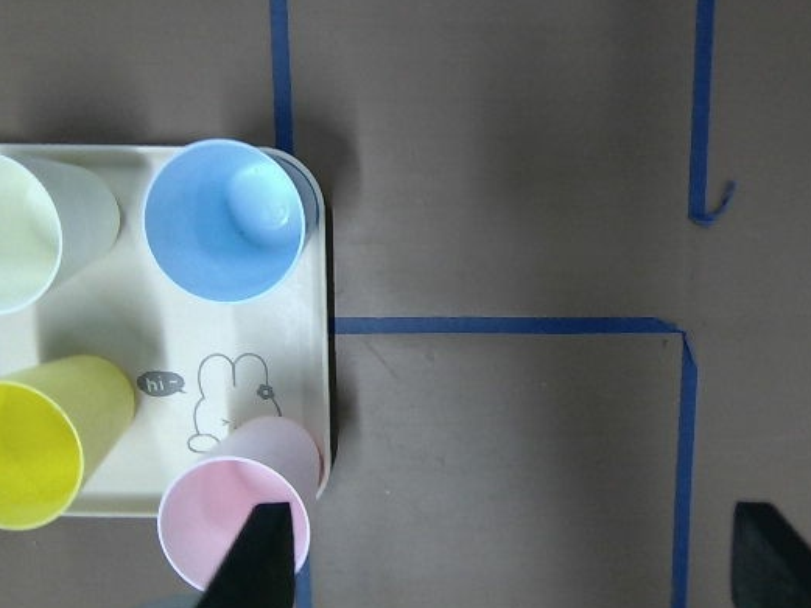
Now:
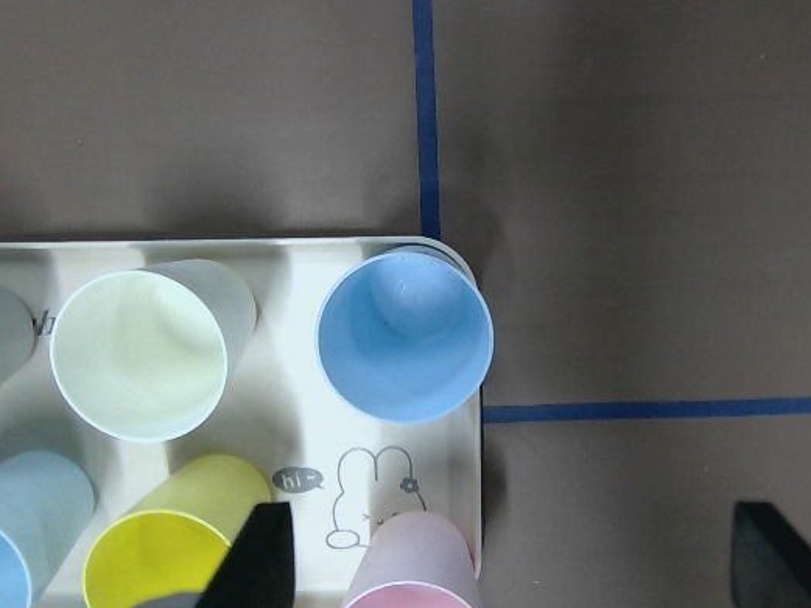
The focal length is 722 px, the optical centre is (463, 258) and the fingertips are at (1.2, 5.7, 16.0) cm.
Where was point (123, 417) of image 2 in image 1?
out of view
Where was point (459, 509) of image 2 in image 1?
[312, 416]
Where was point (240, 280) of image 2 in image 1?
[104, 186]
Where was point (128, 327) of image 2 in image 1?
out of view
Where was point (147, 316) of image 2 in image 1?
[16, 214]
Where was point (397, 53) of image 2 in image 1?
out of view
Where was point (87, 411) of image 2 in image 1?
out of view
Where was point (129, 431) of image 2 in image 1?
out of view
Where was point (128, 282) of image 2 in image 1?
out of view
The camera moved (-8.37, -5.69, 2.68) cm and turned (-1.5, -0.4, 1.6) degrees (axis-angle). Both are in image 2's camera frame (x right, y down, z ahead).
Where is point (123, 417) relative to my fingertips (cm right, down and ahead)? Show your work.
In image 1: out of view, so can't triangulate
Depth ≈ 31.8 cm
Right of the camera = (x - centre x) * depth / focal length = (123 - 463) * 31.8 / 722 = -15.0 cm
Down from the camera = (y - centre y) * depth / focal length = (417 - 258) * 31.8 / 722 = 7.0 cm
From the fingertips = (right, down, depth) - fingertips = (-15.0, 7.0, 31.8) - (1.2, 5.7, 16.0) = (-16.2, 1.3, 15.8) cm
Between the fingers? no
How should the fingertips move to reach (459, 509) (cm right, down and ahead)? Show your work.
In image 1: (312, 416)
Lens distortion: small
With the camera's turn undone = (312, 416) rotated by (1.5, 0.4, -1.6) degrees = (322, 400)
Disparity in x = 322 - 459 = -137 px
Pixels from centre = 322 - 463 = -141 px
Depth = (focal length * move right - pixels from centre * move ahead) / disparity = (722 * (-8.37) - (-141) * 2.68) / (-137) = (-6043.14 - (-377.88)) / (-137) = -5665.26 / (-137) = 41.4 cm
Right of the camera = (x - centre x) * depth / focal length = (459 - 463) * 41.4 / 722 = -0.2 cm
Down from the camera = (y - centre y) * depth / focal length = (509 - 258) * 41.4 / 722 = 14.4 cm
From the fingertips = (right, down, depth) - fingertips = (-0.2, 14.4, 41.4) - (1.2, 5.7, 16.0) = (-1.4, 8.7, 25.4) cm
Between the fingers? no
